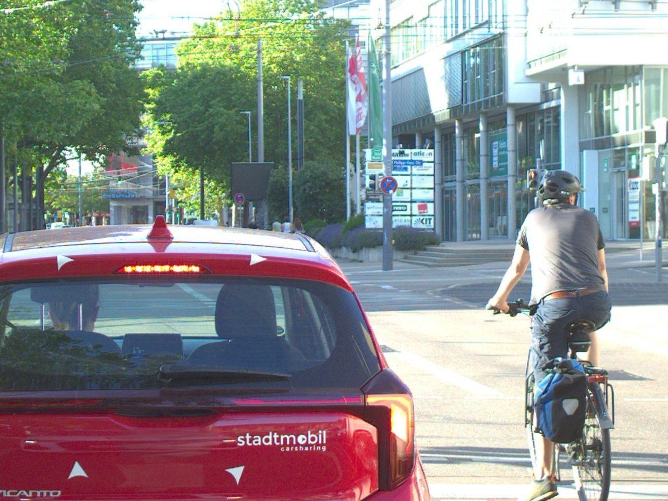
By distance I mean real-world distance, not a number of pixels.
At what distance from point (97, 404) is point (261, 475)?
50 centimetres

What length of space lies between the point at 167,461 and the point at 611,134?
7010cm

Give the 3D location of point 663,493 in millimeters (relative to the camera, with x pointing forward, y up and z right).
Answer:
(10624, -1376, 1879)

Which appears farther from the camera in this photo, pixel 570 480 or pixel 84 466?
pixel 570 480

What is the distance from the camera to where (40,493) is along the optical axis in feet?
16.6

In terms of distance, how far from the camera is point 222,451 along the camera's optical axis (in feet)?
16.8

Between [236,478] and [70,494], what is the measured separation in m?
0.46

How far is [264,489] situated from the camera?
512cm

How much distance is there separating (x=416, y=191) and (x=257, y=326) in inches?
2510

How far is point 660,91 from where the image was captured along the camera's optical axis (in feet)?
221

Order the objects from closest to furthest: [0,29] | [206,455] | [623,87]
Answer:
[206,455] → [0,29] → [623,87]

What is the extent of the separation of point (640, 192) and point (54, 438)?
216 ft

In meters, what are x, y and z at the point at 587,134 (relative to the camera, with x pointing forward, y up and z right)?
(75.86, 4.71, 10.34)

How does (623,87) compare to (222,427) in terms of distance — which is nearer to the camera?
(222,427)

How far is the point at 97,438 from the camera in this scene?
5091mm

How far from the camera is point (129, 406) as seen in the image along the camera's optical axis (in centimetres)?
515

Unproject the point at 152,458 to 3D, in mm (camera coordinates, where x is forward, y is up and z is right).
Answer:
(5058, -568, -497)

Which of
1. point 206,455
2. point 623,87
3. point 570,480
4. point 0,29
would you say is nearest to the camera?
point 206,455

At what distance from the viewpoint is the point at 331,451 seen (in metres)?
5.16

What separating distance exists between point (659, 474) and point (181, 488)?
268 inches

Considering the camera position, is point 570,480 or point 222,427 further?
point 570,480

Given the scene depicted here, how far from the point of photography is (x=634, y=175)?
234 feet

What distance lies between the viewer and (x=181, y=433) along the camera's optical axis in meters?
5.09
